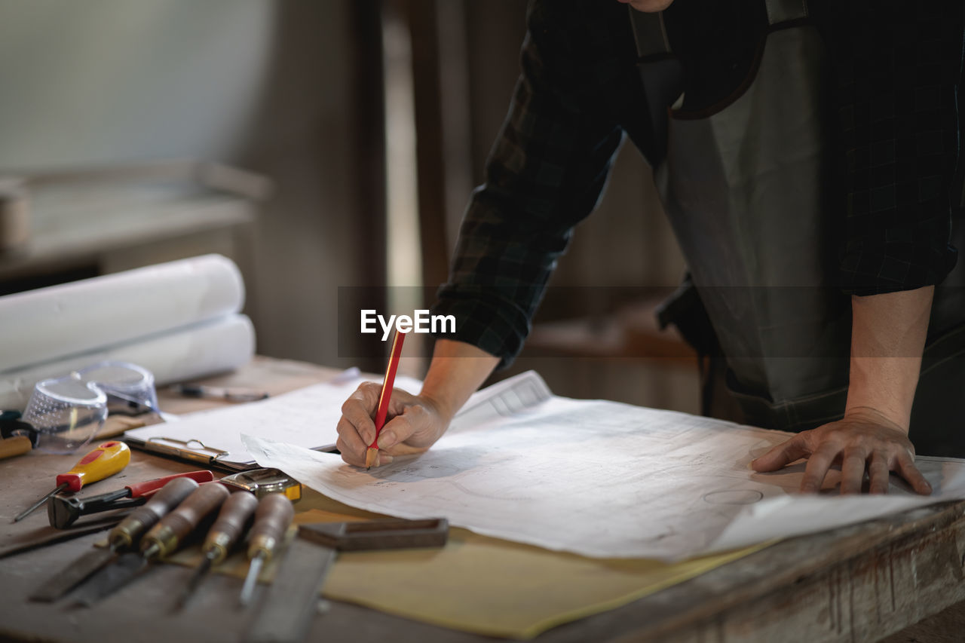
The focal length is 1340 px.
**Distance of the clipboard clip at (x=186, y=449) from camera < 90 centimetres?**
no

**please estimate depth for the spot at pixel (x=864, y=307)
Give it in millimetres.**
1513 millimetres

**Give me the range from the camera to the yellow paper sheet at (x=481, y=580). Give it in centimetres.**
124.1 centimetres

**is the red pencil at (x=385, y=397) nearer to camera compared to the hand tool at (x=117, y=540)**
no

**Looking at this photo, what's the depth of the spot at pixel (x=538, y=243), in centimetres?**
182.5 centimetres

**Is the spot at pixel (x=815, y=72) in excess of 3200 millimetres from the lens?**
no

